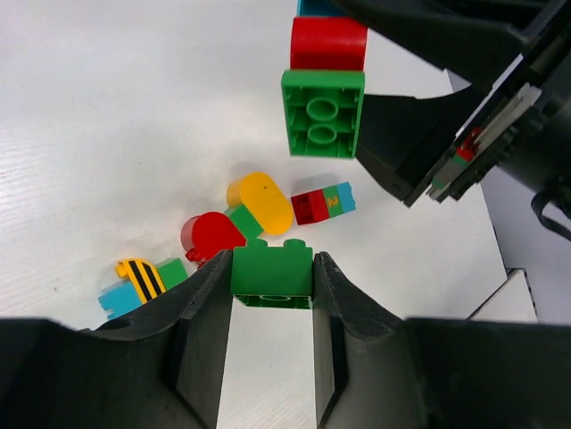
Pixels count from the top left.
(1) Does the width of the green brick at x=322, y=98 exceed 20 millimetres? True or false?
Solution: True.
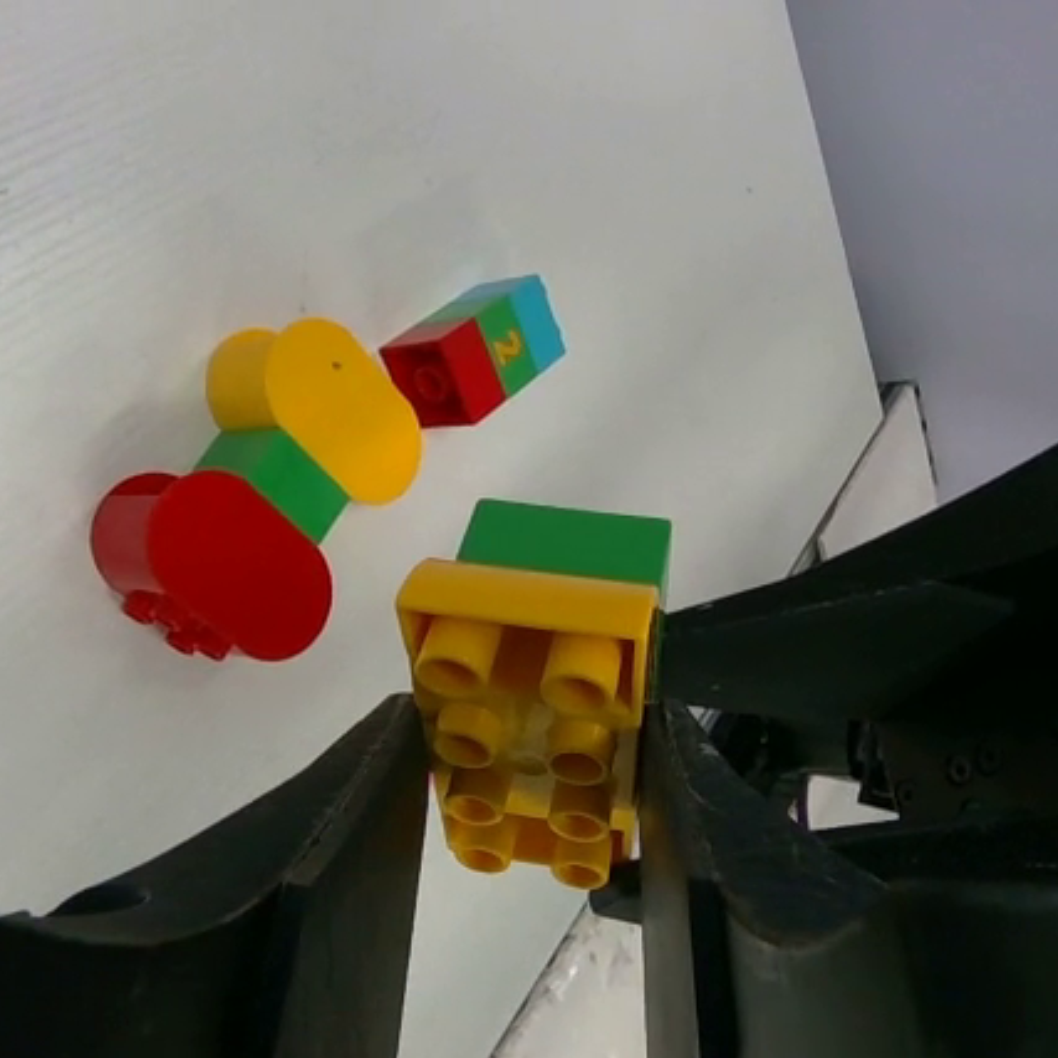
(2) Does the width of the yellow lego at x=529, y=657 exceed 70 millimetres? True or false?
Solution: False.
